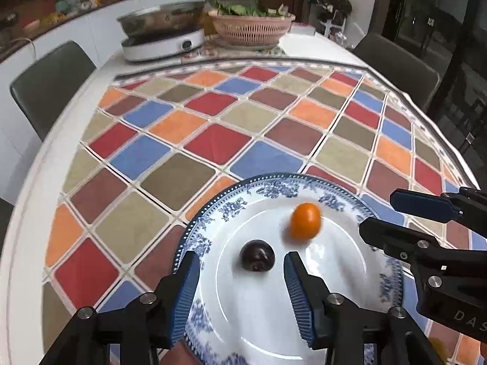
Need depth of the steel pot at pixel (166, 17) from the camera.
around 37.9 centimeters
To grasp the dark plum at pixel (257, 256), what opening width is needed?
around 2.8 centimeters
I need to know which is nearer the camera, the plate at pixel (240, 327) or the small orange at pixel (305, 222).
the plate
